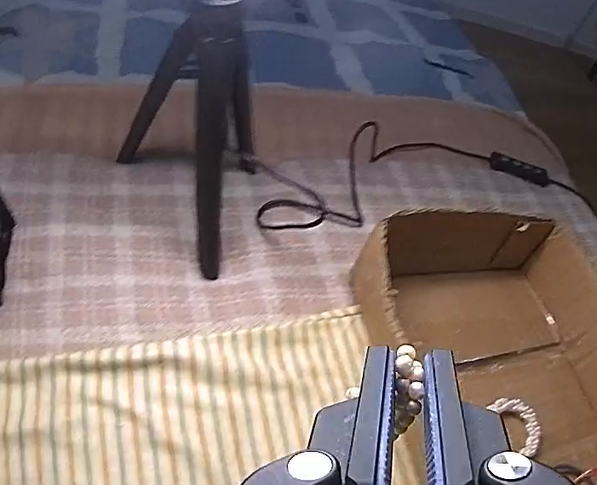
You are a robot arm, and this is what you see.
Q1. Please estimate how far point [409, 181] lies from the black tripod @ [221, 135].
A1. Around 210 mm

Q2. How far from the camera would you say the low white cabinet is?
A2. This image doesn't seem to have a low white cabinet in it.

